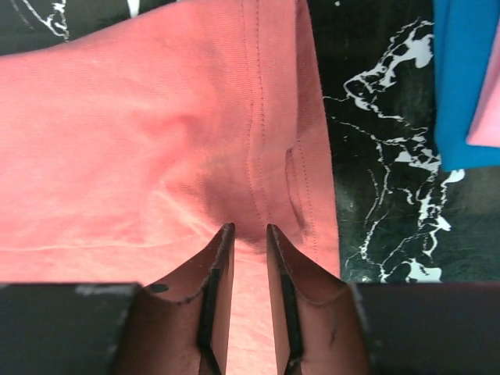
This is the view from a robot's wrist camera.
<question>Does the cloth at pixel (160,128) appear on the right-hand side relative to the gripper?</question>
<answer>No</answer>
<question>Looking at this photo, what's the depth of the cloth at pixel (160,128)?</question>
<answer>0.158 meters</answer>
